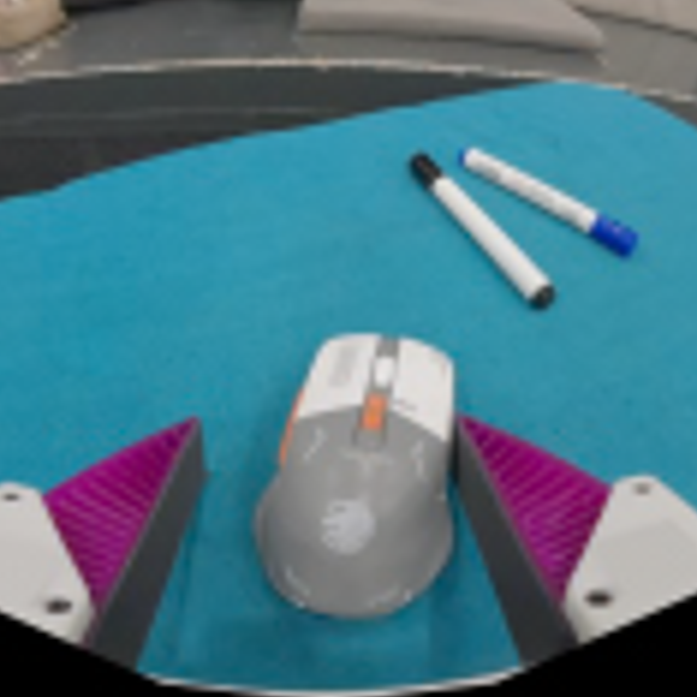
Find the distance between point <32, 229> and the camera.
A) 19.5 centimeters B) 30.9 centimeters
B)

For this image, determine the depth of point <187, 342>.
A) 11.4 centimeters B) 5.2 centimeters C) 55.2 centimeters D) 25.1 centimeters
D)

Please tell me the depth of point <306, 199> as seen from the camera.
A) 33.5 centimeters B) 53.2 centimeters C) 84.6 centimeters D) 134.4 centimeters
A)

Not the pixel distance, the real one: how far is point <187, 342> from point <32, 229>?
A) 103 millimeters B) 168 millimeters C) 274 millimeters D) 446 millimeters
B)

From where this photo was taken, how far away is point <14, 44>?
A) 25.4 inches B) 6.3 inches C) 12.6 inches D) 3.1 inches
A)

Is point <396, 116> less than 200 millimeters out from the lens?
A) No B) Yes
A)

